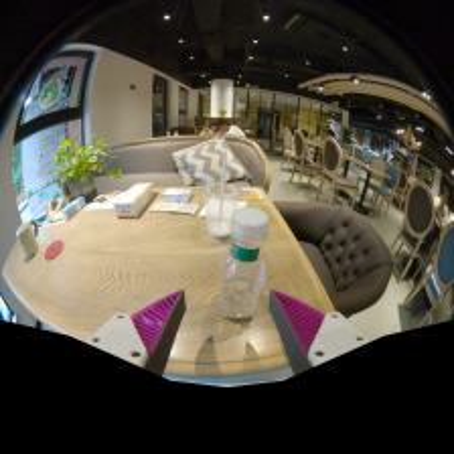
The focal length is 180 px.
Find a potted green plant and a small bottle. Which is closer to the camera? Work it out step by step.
Potted green plant: at (90, 157), depth ≈ 50.0 cm
Small bottle: at (244, 272), depth ≈ 19.7 cm
Comparison: 19.7 < 50.0
Closer to the camera: small bottle
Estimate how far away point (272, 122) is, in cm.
515.8
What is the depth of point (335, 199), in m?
2.610
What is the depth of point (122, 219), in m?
0.458
